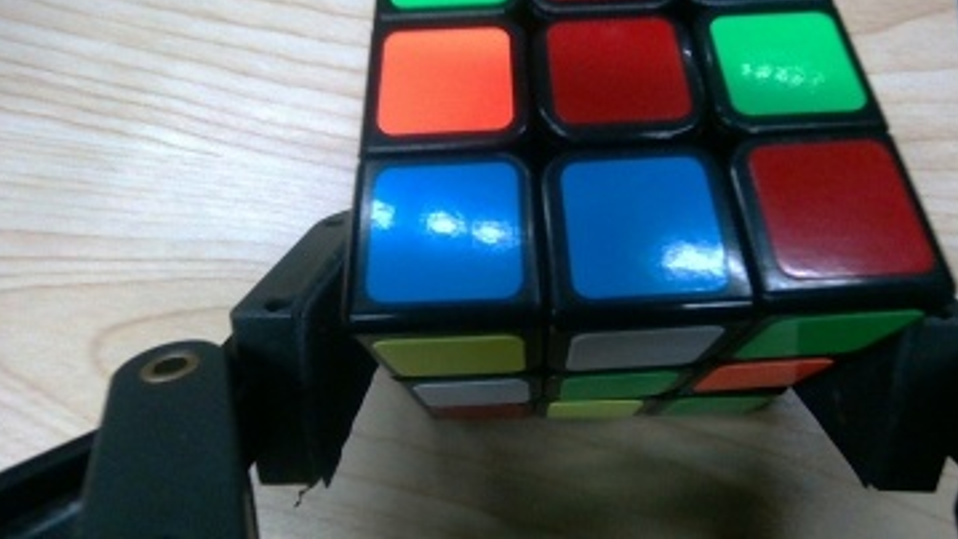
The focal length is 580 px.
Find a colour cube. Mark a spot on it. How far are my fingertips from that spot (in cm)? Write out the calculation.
Where the fingertips would meet: at (559, 263), depth ≈ 11.2 cm
Colour cube: at (641, 238), depth ≈ 5.3 cm
Forward = object depth − fingertip depth = 5.3 − 11.2 = -5.9 cm
Right of the fingertips ≈ 0.3 cm
Down from the fingertips ≈ -0.7 cm
Straight-line distance = √(forward² + right² + down²) = √((-5.9)² + 0.3² + (-0.7)²) = 5.9 cm
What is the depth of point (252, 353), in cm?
6.4
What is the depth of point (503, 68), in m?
0.06
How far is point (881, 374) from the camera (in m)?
0.06
